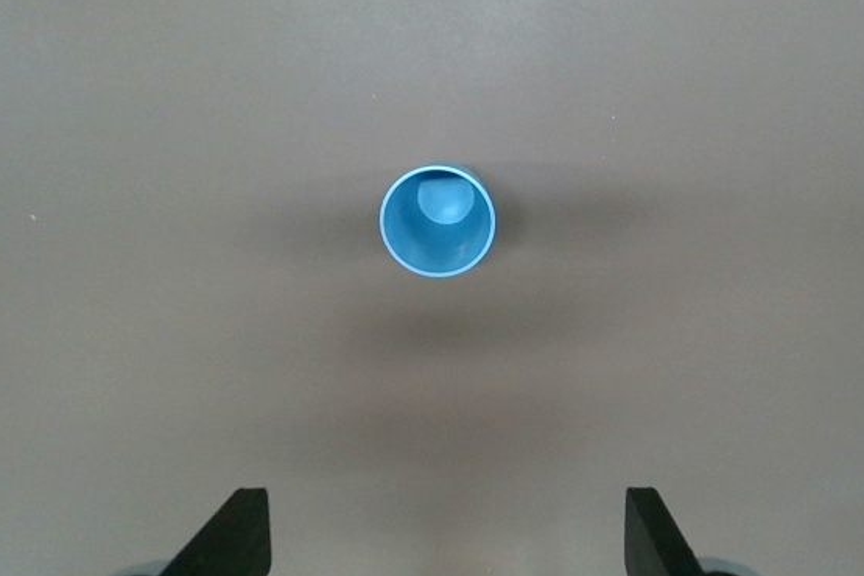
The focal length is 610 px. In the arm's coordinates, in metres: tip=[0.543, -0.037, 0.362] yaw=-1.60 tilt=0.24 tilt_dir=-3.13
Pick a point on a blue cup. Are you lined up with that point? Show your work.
Blue cup: pixel (439, 223)
Spot straight below the gripper: (470, 207)
Error right in the image ≈ -0.027 m
Error up in the image ≈ -0.014 m
Image right, in the arm's axes = (cos(yaw), sin(yaw)) = (cos(-1.60), sin(-1.60)) = (-0.029, -1.000)
Image up, in the arm's axes = (-sin(yaw), cos(yaw)) = (1.000, -0.029)
Move = error right · image right + error up · image up = -0.027 · (-0.029, -1.000) + (-0.014) · (1.000, -0.029) = (-0.013, 0.027) m
New position = tip + move = (0.543, -0.037) + (-0.013, 0.027) = (0.530, -0.010) m
Length of the move = √((-0.013)² + 0.027²) = 0.030 m
Lined up (within 0.02 m)? 0.030 ≥ 0.02, so no
